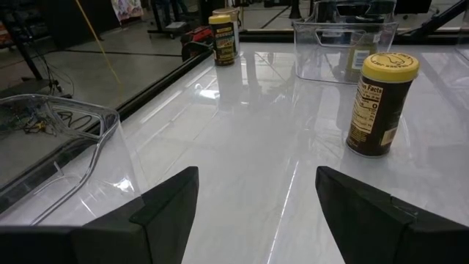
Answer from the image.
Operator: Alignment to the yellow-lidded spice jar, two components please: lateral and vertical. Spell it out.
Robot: Fourteen centimetres to the right, zero centimetres up
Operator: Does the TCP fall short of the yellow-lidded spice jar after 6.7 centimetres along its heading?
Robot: Yes
